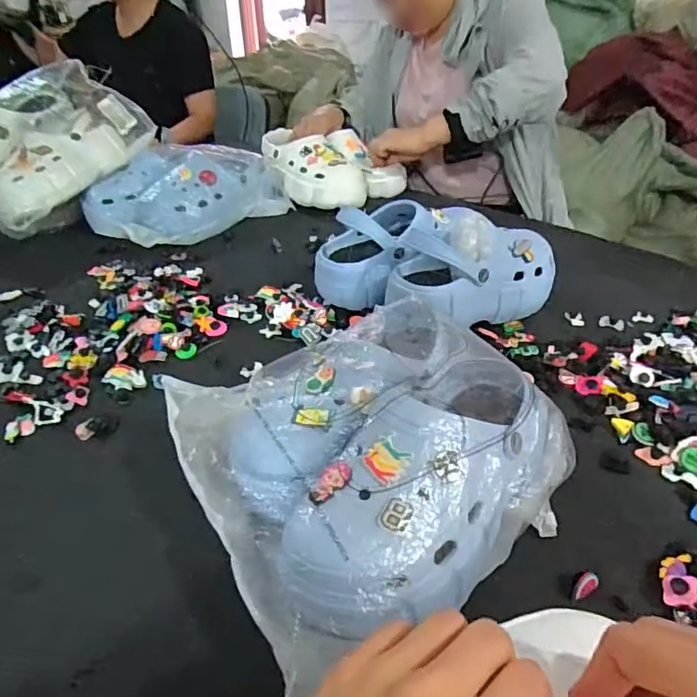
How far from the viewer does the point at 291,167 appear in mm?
967

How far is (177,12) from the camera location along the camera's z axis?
60.54 inches

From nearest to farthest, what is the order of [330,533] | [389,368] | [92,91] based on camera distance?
[330,533], [389,368], [92,91]

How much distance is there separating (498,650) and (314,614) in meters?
0.125

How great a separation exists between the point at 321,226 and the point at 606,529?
2.128 ft

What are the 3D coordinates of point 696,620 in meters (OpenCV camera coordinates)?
(0.236, 0.184, 0.360)

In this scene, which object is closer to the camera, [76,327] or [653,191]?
[76,327]

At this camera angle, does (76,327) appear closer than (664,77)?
Yes

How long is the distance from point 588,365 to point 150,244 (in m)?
0.621

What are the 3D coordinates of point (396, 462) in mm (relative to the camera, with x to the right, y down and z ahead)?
(33, 77, 358)

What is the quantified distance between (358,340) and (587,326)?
0.357 meters

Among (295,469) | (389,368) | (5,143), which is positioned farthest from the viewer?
(5,143)

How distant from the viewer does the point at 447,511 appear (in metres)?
0.346

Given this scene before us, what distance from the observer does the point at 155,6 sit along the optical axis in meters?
1.493

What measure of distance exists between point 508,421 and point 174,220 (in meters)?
0.635

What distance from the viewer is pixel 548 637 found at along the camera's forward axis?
0.290 meters

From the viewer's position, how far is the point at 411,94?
3.618 feet

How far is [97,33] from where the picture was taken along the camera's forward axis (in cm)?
152.5

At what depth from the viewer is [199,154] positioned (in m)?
0.899

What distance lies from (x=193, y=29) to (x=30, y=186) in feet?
3.531

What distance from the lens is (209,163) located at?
2.903ft

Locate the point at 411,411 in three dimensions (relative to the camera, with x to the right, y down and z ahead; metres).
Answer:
(0.045, 0.044, 0.374)

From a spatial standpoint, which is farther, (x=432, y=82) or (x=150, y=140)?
(x=432, y=82)
